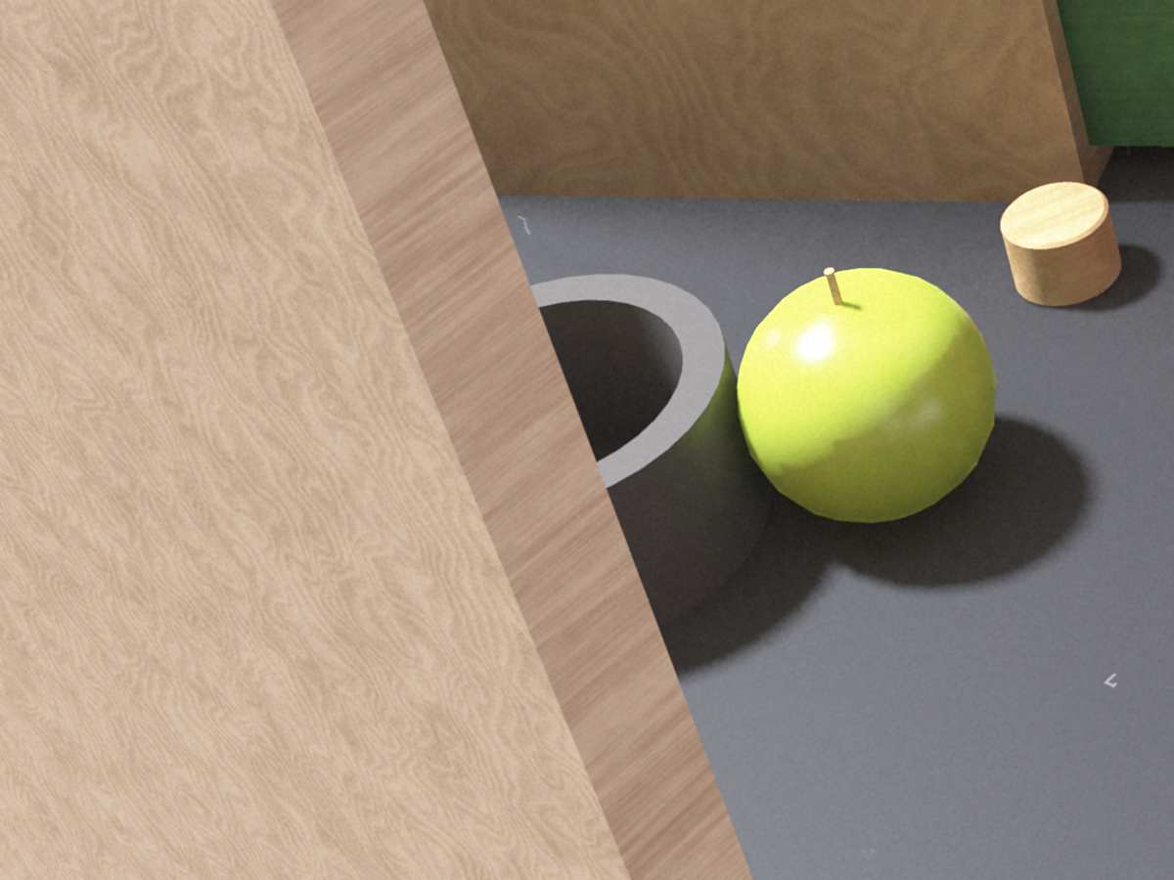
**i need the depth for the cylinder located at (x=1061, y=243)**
approximately 32.7 inches

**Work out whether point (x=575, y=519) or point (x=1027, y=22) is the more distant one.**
point (x=1027, y=22)

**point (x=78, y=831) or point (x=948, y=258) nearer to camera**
point (x=78, y=831)

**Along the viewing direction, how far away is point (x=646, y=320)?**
approximately 32.2 inches

